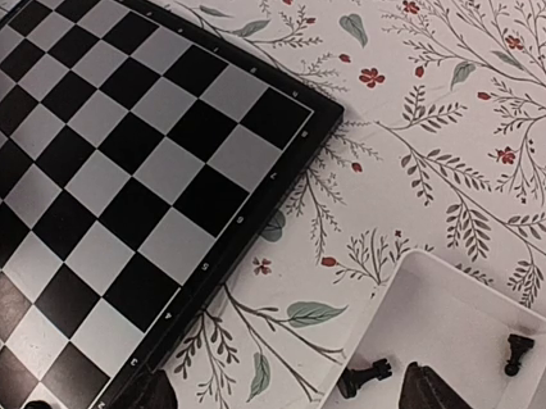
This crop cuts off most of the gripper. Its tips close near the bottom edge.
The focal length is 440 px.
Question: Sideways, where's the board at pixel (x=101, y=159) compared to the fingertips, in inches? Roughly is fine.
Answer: Best guess: 4 in left.

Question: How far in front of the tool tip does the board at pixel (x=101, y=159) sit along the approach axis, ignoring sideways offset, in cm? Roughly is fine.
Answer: Around 17 cm to go.

